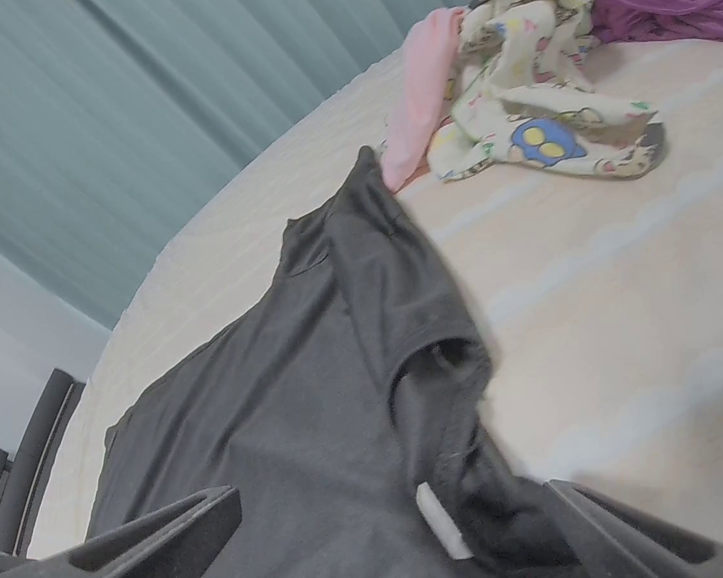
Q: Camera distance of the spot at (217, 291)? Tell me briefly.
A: It's about 43.0 centimeters away.
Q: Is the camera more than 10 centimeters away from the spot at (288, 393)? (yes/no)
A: Yes.
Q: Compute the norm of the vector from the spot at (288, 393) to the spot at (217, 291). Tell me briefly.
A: It's about 27.8 centimeters.
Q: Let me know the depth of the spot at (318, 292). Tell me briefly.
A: Approximately 23.4 centimeters.
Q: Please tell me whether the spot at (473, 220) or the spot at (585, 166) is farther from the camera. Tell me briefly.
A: I'd go with the spot at (473, 220).
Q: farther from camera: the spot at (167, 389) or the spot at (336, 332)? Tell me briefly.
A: The farther one is the spot at (167, 389).
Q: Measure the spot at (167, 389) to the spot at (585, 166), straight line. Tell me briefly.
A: It's about 42.9 centimeters.
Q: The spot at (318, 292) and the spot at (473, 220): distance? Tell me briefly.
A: Somewhere around 11.5 centimeters.
